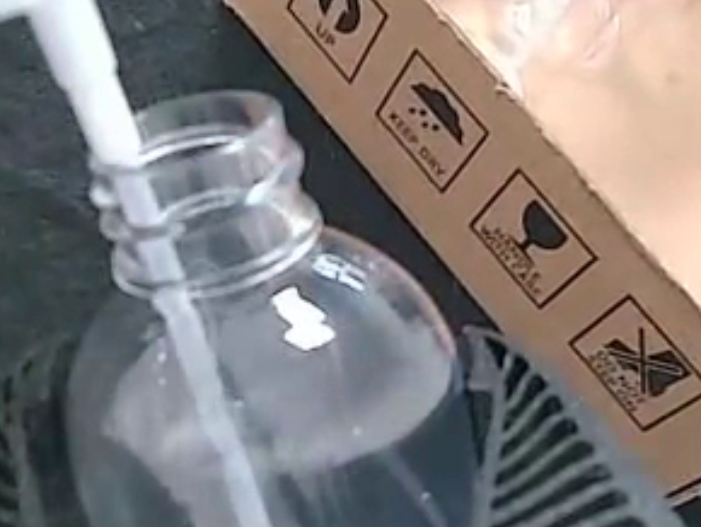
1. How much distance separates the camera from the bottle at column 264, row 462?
11.8 cm
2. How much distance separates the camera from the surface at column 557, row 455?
11.2 cm
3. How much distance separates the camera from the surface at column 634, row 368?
21.1 cm
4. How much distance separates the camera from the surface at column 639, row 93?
28.7 cm
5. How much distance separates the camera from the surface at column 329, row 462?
11.9 cm
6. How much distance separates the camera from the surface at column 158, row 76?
24.2 cm
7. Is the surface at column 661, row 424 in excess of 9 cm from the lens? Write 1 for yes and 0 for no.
1
